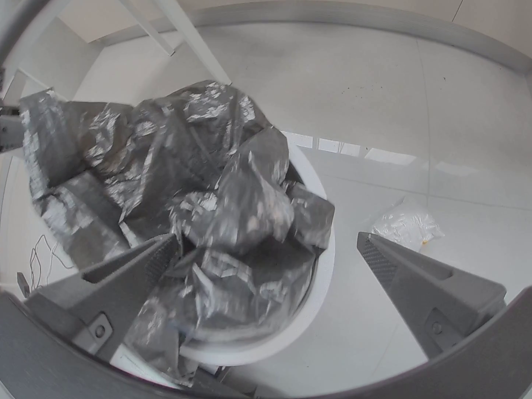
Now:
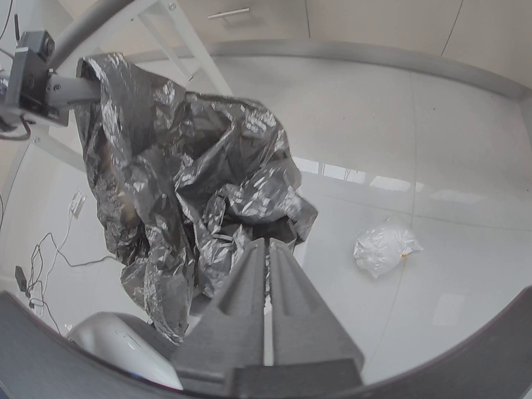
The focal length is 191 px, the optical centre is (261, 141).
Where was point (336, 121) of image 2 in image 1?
[339, 92]
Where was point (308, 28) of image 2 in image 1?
out of view
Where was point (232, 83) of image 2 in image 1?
[220, 56]
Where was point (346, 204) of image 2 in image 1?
[356, 185]
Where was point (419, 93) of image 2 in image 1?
[428, 62]
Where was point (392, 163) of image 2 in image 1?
[404, 138]
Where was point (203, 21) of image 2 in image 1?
out of view
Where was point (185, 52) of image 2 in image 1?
[165, 26]
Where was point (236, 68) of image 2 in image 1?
[223, 38]
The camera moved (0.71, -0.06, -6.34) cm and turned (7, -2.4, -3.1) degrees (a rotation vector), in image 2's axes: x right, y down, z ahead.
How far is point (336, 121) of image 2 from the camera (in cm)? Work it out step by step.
In image 1: (339, 92)
Lens distortion: too large to triangulate
Estimated depth ≈ 49.0 cm
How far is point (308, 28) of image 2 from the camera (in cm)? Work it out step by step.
In image 1: out of view, so can't triangulate
Estimated depth ≈ 48.1 cm
